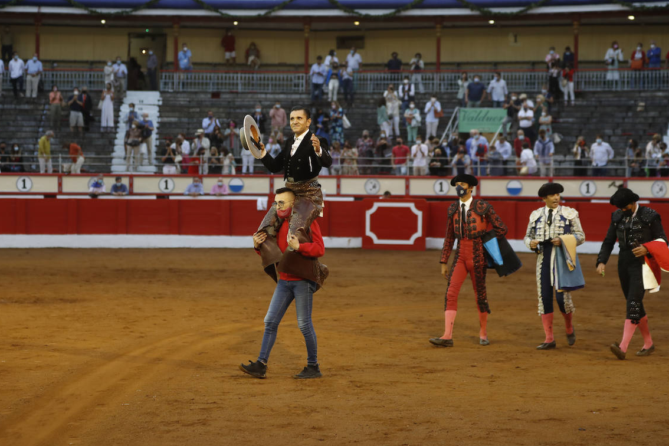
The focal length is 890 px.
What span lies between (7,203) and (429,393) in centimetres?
1654

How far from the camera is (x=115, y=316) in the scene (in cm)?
1123

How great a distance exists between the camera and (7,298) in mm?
12620

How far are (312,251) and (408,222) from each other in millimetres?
14088

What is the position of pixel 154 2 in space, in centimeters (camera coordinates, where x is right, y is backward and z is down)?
(-670, -3287, -825)

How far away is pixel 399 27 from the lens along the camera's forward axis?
36.2 meters

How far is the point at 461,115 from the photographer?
26889 millimetres

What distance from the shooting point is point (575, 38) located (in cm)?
3371

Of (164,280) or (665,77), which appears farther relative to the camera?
(665,77)

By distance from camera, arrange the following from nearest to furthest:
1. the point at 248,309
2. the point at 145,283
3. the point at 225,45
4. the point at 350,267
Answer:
1. the point at 248,309
2. the point at 145,283
3. the point at 350,267
4. the point at 225,45

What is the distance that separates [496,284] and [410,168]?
8896 mm

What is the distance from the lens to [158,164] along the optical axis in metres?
23.5

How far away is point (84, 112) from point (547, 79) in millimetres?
15715

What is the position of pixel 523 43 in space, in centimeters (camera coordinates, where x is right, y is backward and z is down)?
(767, -3619, -729)

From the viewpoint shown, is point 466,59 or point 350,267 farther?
point 466,59

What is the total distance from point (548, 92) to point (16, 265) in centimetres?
1795

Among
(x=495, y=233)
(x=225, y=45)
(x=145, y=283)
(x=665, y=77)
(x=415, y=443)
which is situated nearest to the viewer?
(x=415, y=443)

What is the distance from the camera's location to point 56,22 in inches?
1411

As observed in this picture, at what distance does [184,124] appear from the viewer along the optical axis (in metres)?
29.0

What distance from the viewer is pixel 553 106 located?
28602 millimetres

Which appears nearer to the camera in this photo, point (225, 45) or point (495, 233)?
point (495, 233)

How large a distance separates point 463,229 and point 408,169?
14224 millimetres

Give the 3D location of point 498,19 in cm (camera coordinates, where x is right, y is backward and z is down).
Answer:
(627, -3414, -779)
